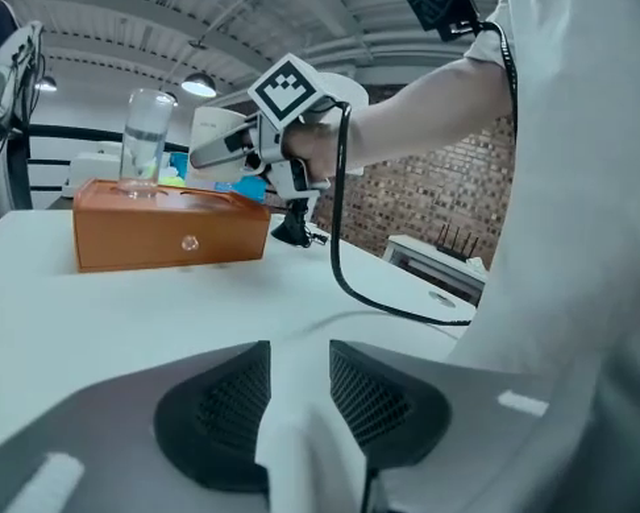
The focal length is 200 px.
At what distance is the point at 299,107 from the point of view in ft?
0.58

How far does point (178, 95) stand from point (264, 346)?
637.2 centimetres

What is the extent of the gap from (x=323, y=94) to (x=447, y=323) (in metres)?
0.36

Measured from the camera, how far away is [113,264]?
14.4cm

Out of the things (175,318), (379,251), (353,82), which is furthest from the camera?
(379,251)

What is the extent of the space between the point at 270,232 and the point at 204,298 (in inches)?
12.12

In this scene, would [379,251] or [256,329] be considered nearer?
[256,329]

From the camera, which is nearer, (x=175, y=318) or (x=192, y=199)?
(x=175, y=318)

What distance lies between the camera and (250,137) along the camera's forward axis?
0.676 ft

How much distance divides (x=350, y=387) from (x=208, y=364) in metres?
0.07

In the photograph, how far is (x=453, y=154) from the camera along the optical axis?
5.307 feet

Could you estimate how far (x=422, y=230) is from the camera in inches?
73.62

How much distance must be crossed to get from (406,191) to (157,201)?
6.974ft

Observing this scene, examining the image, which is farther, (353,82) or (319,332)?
(353,82)

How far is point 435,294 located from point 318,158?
391mm

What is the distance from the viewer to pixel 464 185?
160.5 centimetres

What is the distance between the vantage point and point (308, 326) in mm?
200

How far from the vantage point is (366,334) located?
21.8 centimetres

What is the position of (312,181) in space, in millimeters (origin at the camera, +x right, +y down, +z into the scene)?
(-9, -101, 256)

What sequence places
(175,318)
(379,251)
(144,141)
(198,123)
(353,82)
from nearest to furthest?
1. (175,318)
2. (144,141)
3. (198,123)
4. (353,82)
5. (379,251)

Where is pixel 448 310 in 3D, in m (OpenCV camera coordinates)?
(0.256, 0.109, 0.361)

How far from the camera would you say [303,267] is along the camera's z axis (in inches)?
13.43

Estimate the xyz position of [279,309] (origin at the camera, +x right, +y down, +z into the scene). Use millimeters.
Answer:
(-43, 58, 210)
